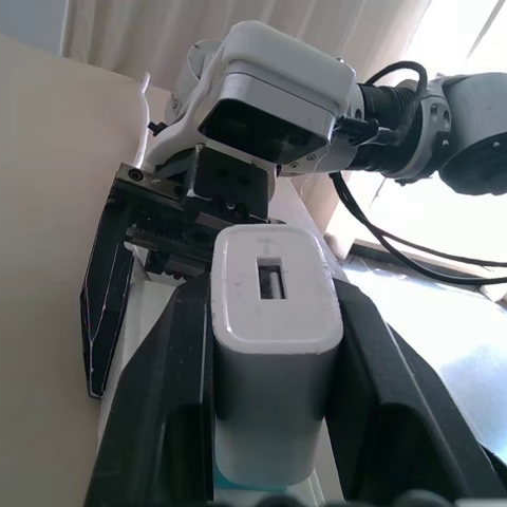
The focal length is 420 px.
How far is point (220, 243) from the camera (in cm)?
9.1
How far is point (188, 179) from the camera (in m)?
0.167
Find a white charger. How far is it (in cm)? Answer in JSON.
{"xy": [276, 354], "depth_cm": 6.8}
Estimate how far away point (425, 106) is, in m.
0.273
